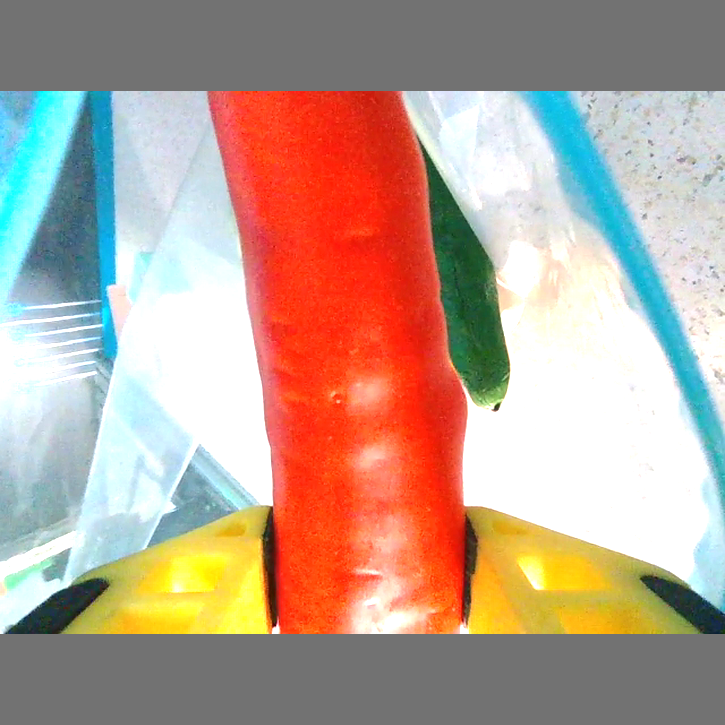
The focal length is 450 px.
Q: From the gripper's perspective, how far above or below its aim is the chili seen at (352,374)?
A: 1.6 inches up.
